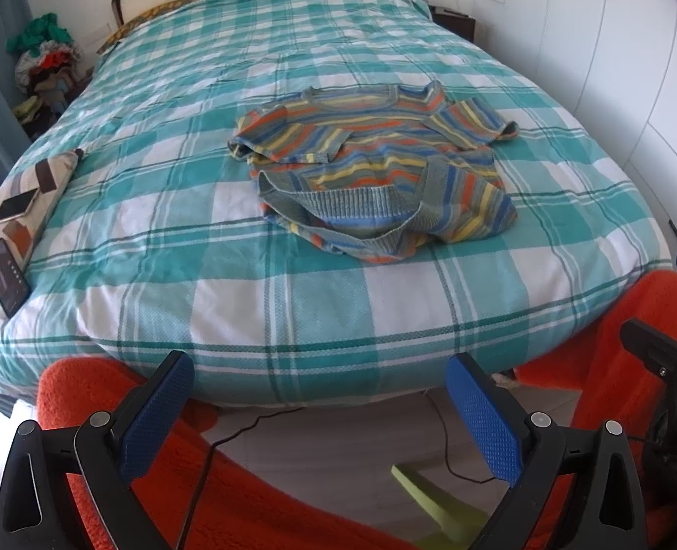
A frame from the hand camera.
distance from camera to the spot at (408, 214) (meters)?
About 0.266 m from the camera.
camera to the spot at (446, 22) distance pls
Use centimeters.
124.3 cm, roughly.
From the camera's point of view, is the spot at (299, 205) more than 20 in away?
Nope
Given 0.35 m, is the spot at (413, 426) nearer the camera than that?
Nope
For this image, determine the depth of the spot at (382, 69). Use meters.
I'd say 0.602 m.
